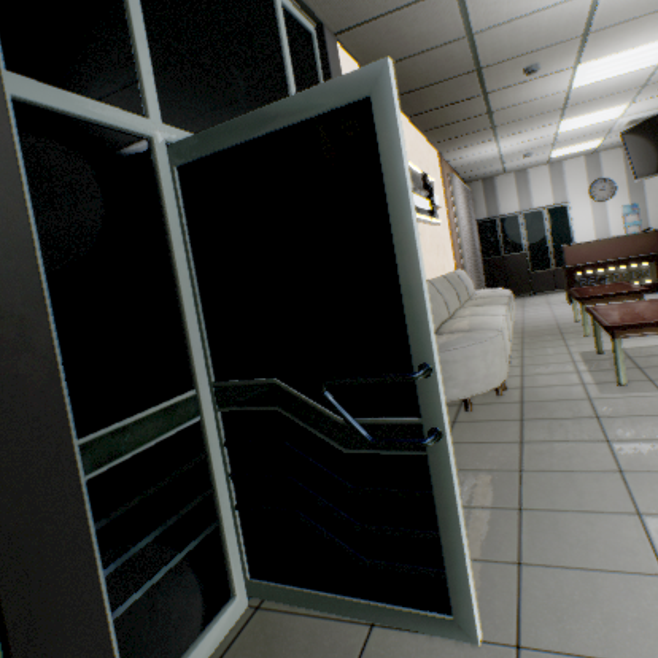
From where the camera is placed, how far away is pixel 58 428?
1340 millimetres

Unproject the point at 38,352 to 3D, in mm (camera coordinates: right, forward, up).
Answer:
(-795, 1307, -62)

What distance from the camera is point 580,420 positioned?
3944 mm

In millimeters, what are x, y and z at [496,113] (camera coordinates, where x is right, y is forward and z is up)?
(2392, 7679, 3161)

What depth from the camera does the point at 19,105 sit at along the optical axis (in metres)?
1.39

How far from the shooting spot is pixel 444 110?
6.97 m

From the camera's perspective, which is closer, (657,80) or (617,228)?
(657,80)

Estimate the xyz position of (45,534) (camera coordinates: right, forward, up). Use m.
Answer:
(-0.75, 1.27, -0.54)

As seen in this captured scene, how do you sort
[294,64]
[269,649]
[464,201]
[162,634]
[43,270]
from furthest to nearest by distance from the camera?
[464,201]
[294,64]
[269,649]
[162,634]
[43,270]

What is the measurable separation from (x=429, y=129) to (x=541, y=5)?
3434 millimetres

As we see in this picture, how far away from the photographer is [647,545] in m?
2.30

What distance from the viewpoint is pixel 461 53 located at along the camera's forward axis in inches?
202

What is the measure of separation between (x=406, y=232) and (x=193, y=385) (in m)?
1.03

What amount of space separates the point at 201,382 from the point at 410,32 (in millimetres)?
3851

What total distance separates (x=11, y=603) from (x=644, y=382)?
16.1ft

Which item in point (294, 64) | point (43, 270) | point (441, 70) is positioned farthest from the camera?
point (441, 70)

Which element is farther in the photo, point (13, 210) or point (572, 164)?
point (572, 164)

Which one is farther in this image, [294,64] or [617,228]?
[617,228]

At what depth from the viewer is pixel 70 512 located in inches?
53.2

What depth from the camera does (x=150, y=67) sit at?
76.8 inches

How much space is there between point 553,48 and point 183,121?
4.90 m

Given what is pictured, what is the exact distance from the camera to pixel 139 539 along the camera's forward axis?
5.45 ft

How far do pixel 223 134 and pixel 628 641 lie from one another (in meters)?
2.23
